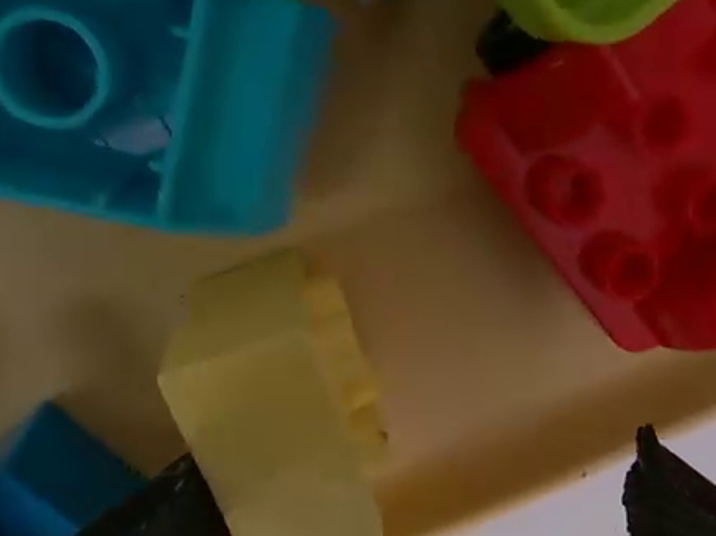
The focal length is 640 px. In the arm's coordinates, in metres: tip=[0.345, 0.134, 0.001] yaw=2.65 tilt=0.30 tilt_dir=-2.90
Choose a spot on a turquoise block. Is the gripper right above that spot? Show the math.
Turquoise block: at (237, 97)
Spot straight below the gripper: (393, 400)
Gap right in the picture ≈ -0.023 m
Gap up in the picture ≈ 0.056 m
Picture right, in the arm's axes = (cos(yaw), sin(yaw)) = (cos(2.65), sin(2.65)) = (-0.882, 0.472)
Picture up, in the arm's axes = (-sin(yaw), cos(yaw)) = (-0.472, -0.882)
Move = gap right × picture right + gap up × picture up = -0.023 × (-0.882, 0.472) + 0.056 × (-0.472, -0.882) = (-0.006, -0.060) m
New position = tip + move = (0.345, 0.134) + (-0.006, -0.060) = (0.339, 0.074) m
Length of the move = √((-0.006)² + (-0.060)²) = 0.060 m
Lined up (within 0.02 m)? 0.060 ≥ 0.02, so no
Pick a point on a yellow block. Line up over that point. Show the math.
Yellow block: at (268, 414)
Spot straight below the gripper: (393, 400)
Gap right in the picture ≈ -0.022 m
Gap up in the picture ≈ 0.016 m (measured parallel to the ground, though from here the point appears below the landing spot)
Picture right, in the arm's axes = (cos(yaw), sin(yaw)) = (cos(2.65), sin(2.65)) = (-0.882, 0.472)
Picture up, in the arm's axes = (-sin(yaw), cos(yaw)) = (-0.472, -0.882)
Move = gap right × picture right + gap up × picture up = -0.022 × (-0.882, 0.472) + 0.016 × (-0.472, -0.882) = (0.012, -0.024) m
New position = tip + move = (0.345, 0.134) + (0.012, -0.024) = (0.357, 0.110) m
Length of the move = √(0.012² + (-0.024)²) = 0.027 m
Already lined up (within 0.02 m)? 0.027 ≥ 0.02, so no
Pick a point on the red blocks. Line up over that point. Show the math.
Red blocks: at (586, 162)
Spot straight below the gripper: (393, 400)
Gap right in the picture ≈ 0.023 m
Gap up in the picture ≈ 0.046 m
Picture right, in the arm's axes = (cos(yaw), sin(yaw)) = (cos(2.65), sin(2.65)) = (-0.882, 0.472)
Picture up, in the arm's axes = (-sin(yaw), cos(yaw)) = (-0.472, -0.882)
Move = gap right × picture right + gap up × picture up = 0.023 × (-0.882, 0.472) + 0.046 × (-0.472, -0.882) = (-0.042, -0.030) m
New position = tip + move = (0.345, 0.134) + (-0.042, -0.030) = (0.303, 0.104) m
Length of the move = √((-0.042)² + (-0.030)²) = 0.052 m
Already lined up (within 0.02 m)? 0.052 ≥ 0.02, so no
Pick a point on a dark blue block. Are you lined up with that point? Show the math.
Dark blue block: at (49, 481)
Spot straight below the gripper: (393, 400)
Gap right in the picture ≈ -0.056 m
Gap up in the picture ≈ -0.002 m
Picture right, in the arm's axes = (cos(yaw), sin(yaw)) = (cos(2.65), sin(2.65)) = (-0.882, 0.472)
Picture up, in the arm's axes = (-sin(yaw), cos(yaw)) = (-0.472, -0.882)
Move = gap right × picture right + gap up × picture up = -0.056 × (-0.882, 0.472) + (-0.002) × (-0.472, -0.882) = (0.050, -0.025) m
New position = tip + move = (0.345, 0.134) + (0.050, -0.025) = (0.395, 0.109) m
Length of the move = √(0.050² + (-0.025)²) = 0.056 m
Lined up (within 0.02 m)? 0.056 ≥ 0.02, so no
